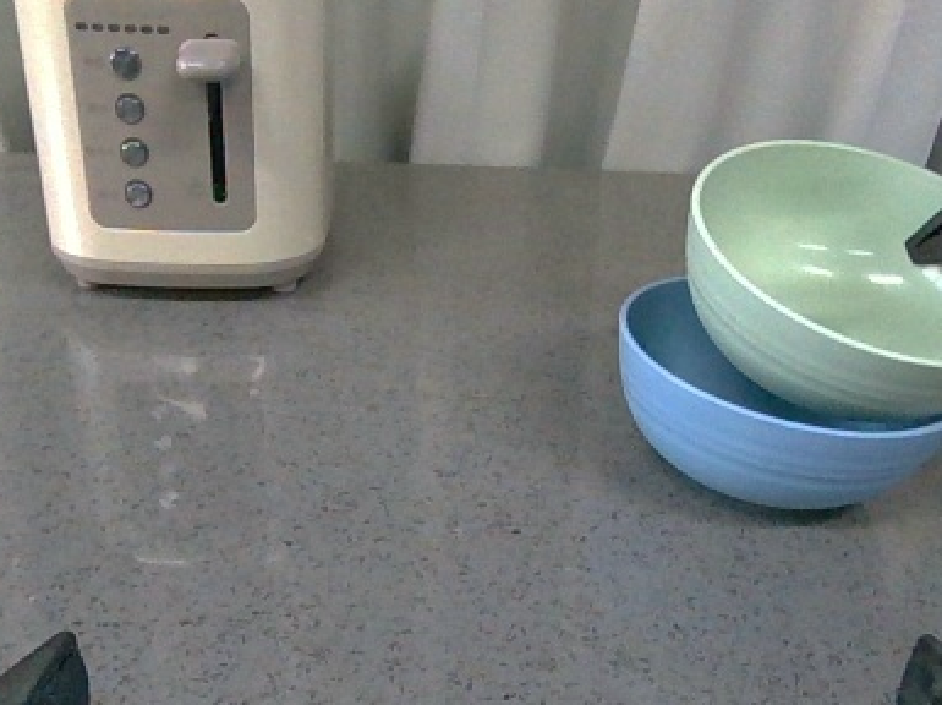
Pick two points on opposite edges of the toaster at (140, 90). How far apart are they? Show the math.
True span ≈ 14.5 cm
Opposite edges: (28, 90), (326, 90)
Span in the image = 326 − 28 = 298 px
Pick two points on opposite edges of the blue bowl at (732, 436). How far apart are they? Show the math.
True span ≈ 11.2 cm
Opposite edges: (620, 347), (901, 479)
Span in the image = √((901 − 620)² + (479 − 347)²) = 310 px
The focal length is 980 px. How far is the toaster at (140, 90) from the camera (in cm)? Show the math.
Depth = focal length × true span / span in the image = 980 × 14.5 / 298 = 47.7 cm
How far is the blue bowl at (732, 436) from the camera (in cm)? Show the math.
Depth = focal length × true span / span in the image = 980 × 11.2 / 310 = 35.4 cm
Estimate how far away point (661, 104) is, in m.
0.754
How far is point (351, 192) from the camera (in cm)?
72.8
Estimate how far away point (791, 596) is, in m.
0.345
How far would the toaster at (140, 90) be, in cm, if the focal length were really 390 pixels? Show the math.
Depth = focal length × true span / span in the image = 390 × 14.5 / 298 = 19.0 cm
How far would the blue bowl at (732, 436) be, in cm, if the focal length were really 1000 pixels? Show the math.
Depth = focal length × true span / span in the image = 1000 × 11.2 / 310 = 36.1 cm
